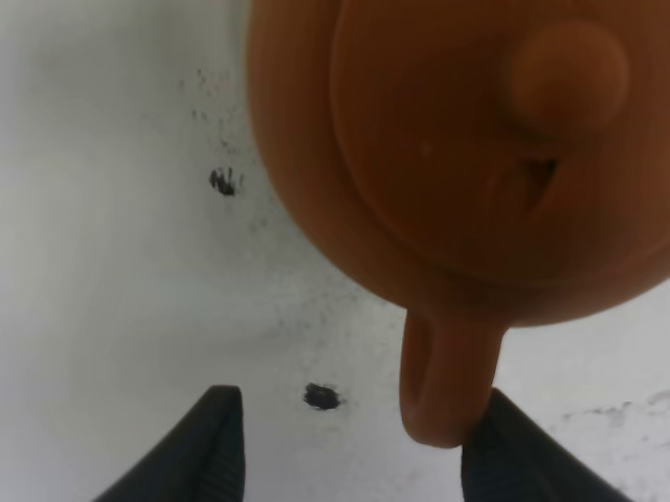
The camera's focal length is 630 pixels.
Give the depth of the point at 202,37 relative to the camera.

Its depth is about 14.8 cm.

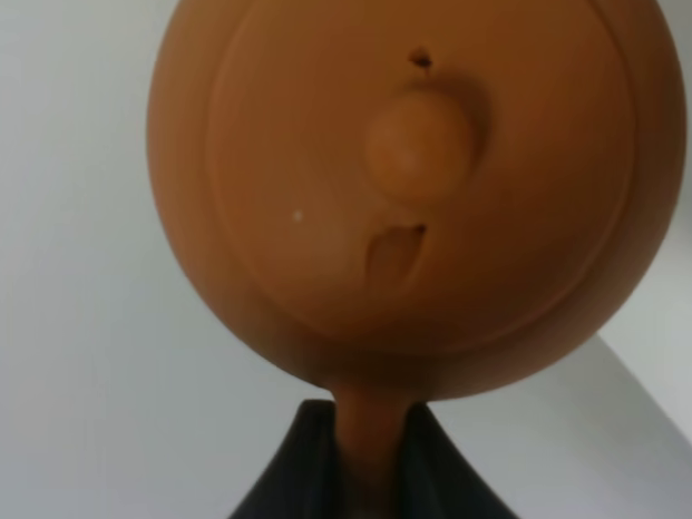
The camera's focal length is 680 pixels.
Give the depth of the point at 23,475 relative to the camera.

Its depth is about 32.7 cm.

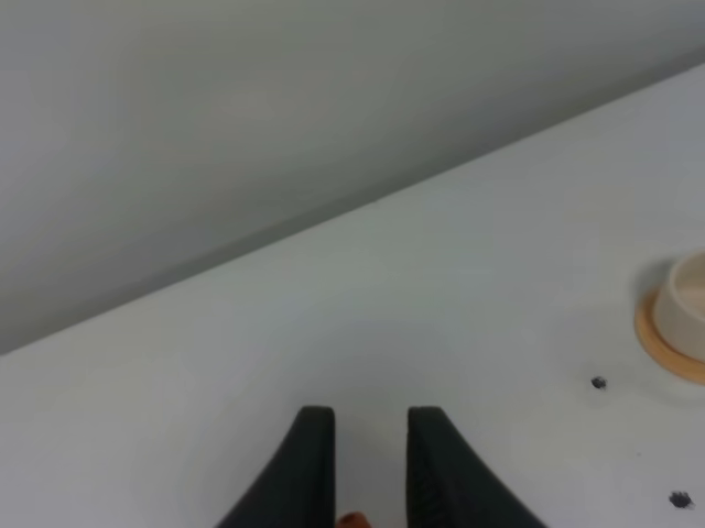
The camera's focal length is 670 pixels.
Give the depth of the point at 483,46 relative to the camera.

Its depth is about 51.3 cm.

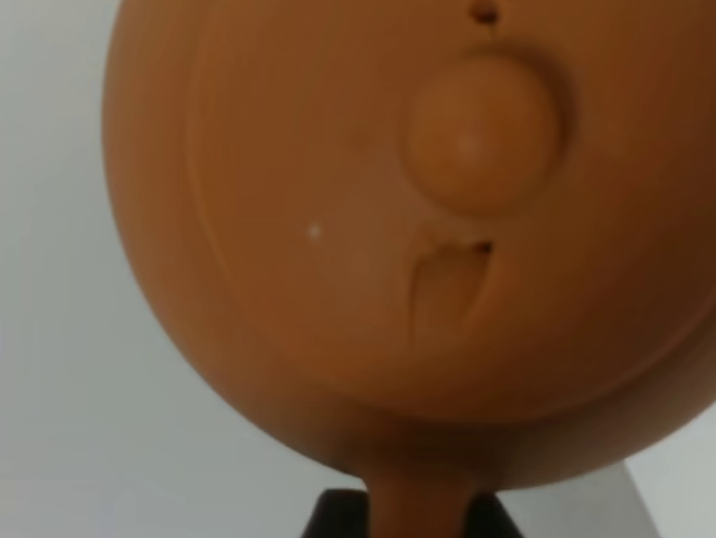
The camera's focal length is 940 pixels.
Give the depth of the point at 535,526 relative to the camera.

Its depth is about 38.1 cm.

